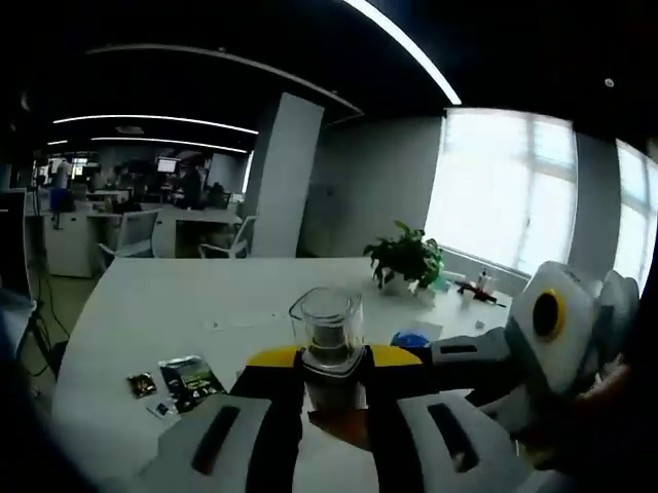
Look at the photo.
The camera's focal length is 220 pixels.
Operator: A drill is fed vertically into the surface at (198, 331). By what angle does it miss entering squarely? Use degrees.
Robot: 0°
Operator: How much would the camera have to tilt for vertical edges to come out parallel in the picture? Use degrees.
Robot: 12°
